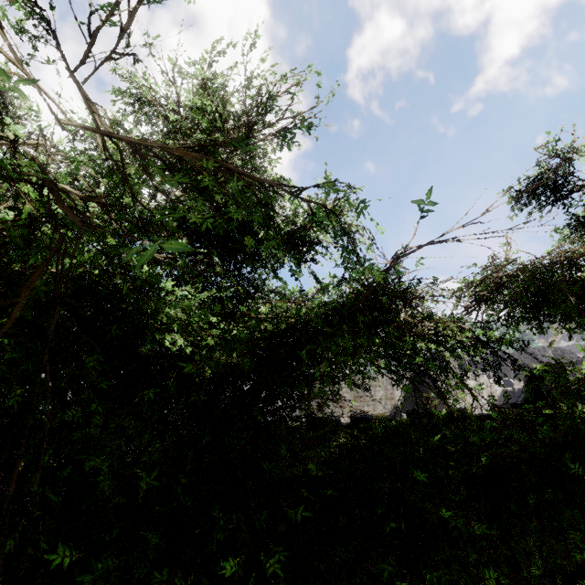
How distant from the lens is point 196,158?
141cm

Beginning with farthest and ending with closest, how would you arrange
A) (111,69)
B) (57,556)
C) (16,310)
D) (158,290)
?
(111,69), (158,290), (57,556), (16,310)

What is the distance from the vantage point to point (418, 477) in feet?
10.1

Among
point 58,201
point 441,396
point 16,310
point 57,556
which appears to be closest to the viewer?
point 16,310

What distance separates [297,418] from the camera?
118 inches

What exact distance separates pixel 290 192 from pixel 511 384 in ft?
117

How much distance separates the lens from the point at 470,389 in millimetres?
3369

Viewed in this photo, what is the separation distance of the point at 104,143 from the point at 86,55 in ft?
1.38

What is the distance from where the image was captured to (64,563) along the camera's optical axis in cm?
142

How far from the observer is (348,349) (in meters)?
2.16

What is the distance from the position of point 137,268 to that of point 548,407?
5110 millimetres

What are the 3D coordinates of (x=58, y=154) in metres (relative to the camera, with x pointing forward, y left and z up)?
(1.98, 1.59, 0.94)

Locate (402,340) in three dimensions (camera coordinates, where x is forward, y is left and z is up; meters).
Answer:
(3.27, -1.23, -0.54)

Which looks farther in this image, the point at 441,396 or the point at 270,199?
the point at 441,396

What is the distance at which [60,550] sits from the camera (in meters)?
1.45

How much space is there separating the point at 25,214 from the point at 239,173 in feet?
2.80

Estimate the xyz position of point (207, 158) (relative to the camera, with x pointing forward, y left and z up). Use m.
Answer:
(1.42, 0.41, 0.65)

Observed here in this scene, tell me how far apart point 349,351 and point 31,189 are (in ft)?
6.27

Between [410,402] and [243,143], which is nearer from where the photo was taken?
[243,143]

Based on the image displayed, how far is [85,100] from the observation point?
4.19 ft

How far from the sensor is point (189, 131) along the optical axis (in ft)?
16.2

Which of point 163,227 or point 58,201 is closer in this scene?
point 58,201

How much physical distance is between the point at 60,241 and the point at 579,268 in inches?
201
